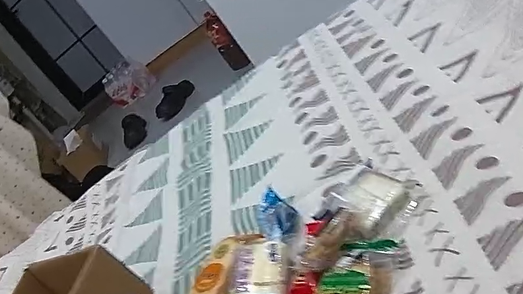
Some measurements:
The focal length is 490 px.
The width of the blue packet is 4.2 centimetres.
